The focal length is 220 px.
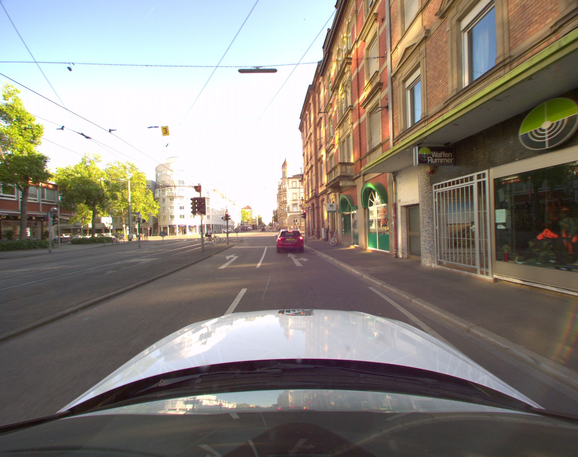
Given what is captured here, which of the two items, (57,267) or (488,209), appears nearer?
(488,209)

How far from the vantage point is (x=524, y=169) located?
445 centimetres

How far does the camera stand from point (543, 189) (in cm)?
678

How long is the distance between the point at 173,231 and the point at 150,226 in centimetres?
1295

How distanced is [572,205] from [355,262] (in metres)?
6.80

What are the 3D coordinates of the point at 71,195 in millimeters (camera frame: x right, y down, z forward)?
(-27536, -3867, 26833)

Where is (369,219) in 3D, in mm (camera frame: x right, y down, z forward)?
(4316, -439, 12174)

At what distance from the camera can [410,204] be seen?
867cm

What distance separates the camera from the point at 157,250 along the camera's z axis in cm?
1595

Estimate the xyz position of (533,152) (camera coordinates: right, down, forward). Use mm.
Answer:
(4773, -1450, 4283)

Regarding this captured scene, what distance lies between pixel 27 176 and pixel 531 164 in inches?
1413

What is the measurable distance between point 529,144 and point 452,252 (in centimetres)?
368

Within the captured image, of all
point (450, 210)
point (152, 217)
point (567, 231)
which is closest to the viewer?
point (567, 231)

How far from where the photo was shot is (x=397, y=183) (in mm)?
9276

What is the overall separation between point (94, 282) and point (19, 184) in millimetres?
25563

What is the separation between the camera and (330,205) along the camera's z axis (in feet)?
54.8

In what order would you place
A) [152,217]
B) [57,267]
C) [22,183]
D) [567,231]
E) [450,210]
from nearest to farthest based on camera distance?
[567,231] → [450,210] → [57,267] → [22,183] → [152,217]

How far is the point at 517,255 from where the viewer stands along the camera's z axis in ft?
16.4

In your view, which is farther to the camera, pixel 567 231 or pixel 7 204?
pixel 7 204

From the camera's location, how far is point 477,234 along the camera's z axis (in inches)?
217

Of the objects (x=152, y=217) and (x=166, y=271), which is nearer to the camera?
(x=166, y=271)

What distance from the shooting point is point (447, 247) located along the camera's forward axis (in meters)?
6.94

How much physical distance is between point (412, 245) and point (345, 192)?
6952 mm
